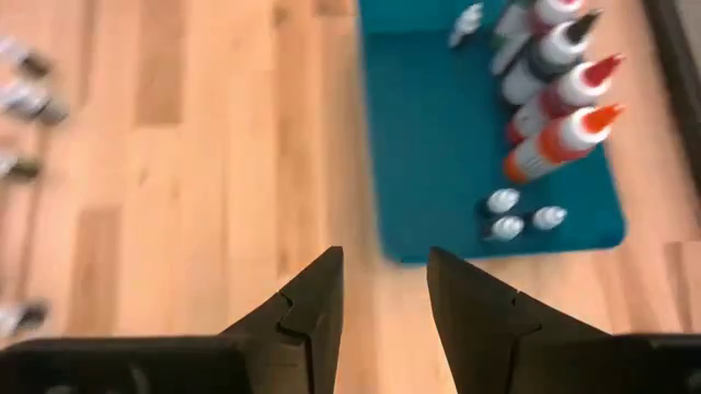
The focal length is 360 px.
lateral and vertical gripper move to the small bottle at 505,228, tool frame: 11.4 centimeters right, 6.7 centimeters down.
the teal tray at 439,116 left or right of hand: Right.
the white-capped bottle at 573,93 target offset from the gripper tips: 15.0 centimeters right, 3.8 centimeters up, 17.0 centimeters forward.
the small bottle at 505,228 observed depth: 28.7 centimeters.
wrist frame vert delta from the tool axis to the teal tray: 0.9 centimeters up.
